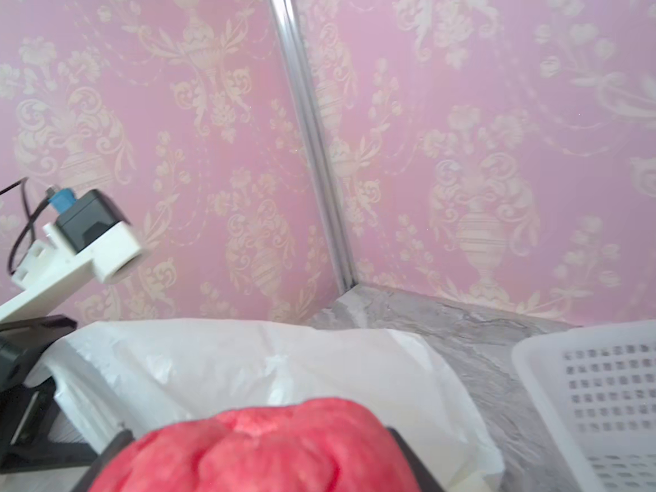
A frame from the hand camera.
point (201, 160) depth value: 0.692 m
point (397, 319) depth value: 0.743 m
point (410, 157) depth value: 0.736 m
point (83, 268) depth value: 0.197 m
